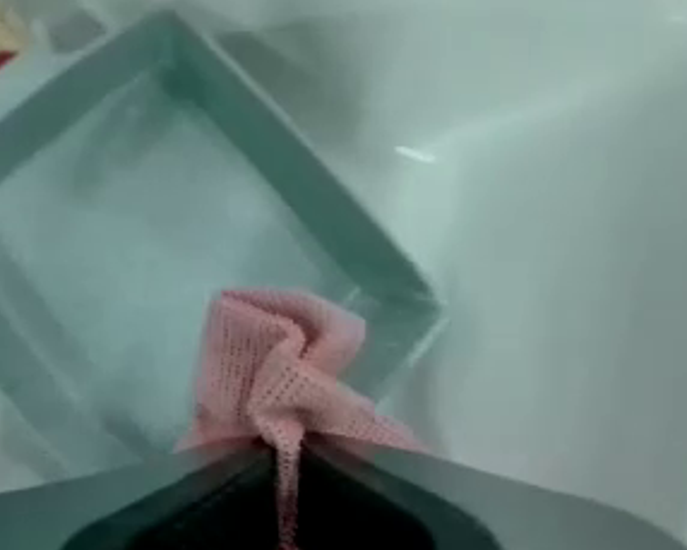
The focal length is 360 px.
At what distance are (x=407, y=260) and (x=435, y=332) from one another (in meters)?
0.037

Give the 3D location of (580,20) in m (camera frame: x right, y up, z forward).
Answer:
(0.091, 0.092, 0.106)

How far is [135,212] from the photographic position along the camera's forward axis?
0.542 feet

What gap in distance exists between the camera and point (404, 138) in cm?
19.5

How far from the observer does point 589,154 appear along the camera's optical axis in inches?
5.15

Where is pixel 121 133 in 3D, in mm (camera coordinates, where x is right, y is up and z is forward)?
(-117, 75, 162)

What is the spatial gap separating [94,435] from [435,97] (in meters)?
0.241

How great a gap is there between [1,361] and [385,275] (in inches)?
7.73

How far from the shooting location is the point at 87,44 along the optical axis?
16.0 cm

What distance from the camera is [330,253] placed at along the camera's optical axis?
0.656 feet

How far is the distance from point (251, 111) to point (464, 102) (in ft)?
0.342

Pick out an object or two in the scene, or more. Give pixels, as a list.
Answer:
- pink mesh scrubber (277,349)

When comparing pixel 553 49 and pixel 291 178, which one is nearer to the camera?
pixel 553 49

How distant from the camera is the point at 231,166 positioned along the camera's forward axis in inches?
7.19

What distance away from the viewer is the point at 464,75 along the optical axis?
148 mm

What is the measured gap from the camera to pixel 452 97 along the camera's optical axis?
16.1 cm

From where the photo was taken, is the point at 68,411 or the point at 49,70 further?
the point at 68,411
